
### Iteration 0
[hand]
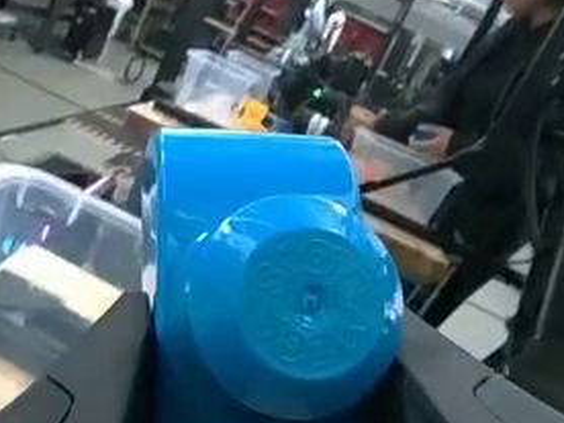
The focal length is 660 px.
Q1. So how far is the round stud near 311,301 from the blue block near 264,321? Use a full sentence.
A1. A straight line from the round stud near 311,301 to the blue block near 264,321 would be 6 mm long.


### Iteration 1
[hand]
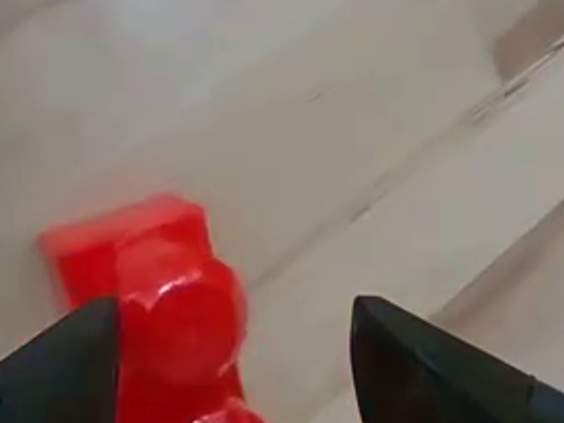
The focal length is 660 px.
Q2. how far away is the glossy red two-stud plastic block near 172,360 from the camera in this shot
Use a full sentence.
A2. Measured from the camera, the glossy red two-stud plastic block near 172,360 is 113 mm away.

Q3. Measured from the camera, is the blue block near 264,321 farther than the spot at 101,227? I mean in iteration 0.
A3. nope

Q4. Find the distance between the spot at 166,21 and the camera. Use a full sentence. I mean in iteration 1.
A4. The distance from the camera to the spot at 166,21 is 144 mm.

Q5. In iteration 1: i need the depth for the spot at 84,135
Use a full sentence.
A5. The scene depth at the spot at 84,135 is 138 mm.

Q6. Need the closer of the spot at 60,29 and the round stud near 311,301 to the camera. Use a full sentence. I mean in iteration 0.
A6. Comparing the spot at 60,29 and the round stud near 311,301, the smaller distance from the camera belongs to the round stud near 311,301.

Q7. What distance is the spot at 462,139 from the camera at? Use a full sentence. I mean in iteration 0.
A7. From where the picture was taken, the spot at 462,139 is about 1629 mm away.

